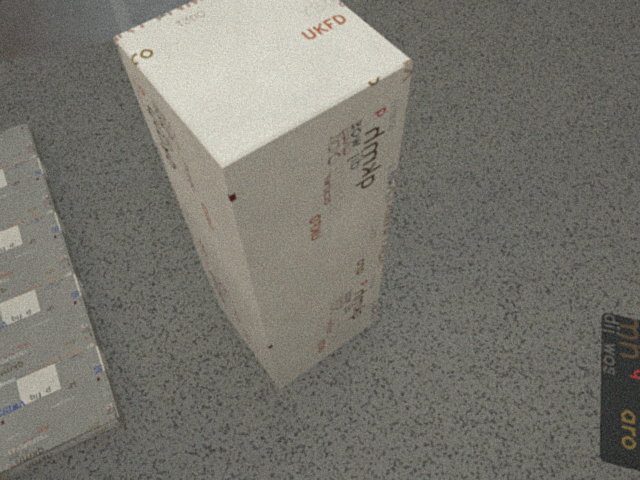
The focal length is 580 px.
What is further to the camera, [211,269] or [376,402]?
[376,402]

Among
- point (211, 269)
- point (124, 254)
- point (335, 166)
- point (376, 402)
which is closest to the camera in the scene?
point (335, 166)

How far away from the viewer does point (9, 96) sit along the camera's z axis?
0.446 m

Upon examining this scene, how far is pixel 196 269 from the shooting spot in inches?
14.27

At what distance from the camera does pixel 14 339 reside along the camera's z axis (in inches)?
12.91

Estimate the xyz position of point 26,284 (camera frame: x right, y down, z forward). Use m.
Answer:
(-0.175, 0.027, 0.346)

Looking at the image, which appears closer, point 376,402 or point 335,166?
point 335,166

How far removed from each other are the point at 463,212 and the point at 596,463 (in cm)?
16.4

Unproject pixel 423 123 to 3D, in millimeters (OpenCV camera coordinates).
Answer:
(75, -85, 423)

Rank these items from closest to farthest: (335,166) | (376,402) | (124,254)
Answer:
(335,166) < (376,402) < (124,254)

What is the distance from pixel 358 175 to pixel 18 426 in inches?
9.07

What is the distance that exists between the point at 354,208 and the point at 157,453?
18.0 cm

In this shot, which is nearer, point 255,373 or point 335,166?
point 335,166

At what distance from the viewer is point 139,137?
0.421 meters

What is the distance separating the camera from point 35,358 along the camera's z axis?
0.322 meters

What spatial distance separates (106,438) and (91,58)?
30.4 centimetres

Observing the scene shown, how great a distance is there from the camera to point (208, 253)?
267mm

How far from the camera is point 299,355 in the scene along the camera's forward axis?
0.985 ft

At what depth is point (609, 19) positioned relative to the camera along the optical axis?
0.478 m

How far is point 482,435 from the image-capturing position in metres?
0.306

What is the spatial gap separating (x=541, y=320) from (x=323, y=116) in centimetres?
23.1

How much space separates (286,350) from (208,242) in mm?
71

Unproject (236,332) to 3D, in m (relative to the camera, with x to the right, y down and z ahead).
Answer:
(-0.049, 0.054, 0.340)
